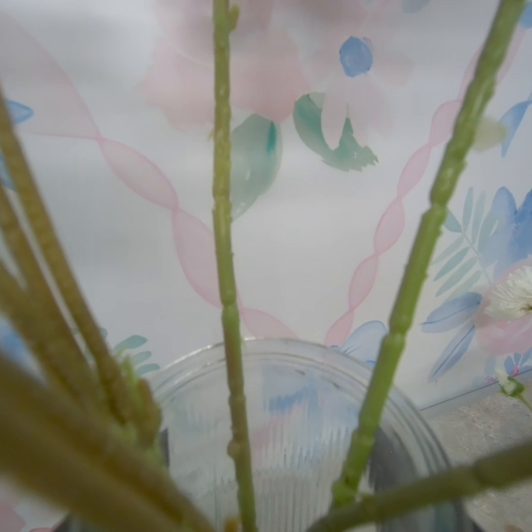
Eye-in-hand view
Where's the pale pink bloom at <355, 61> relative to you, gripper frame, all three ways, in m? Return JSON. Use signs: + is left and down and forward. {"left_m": -0.078, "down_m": -0.122, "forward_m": 0.225}
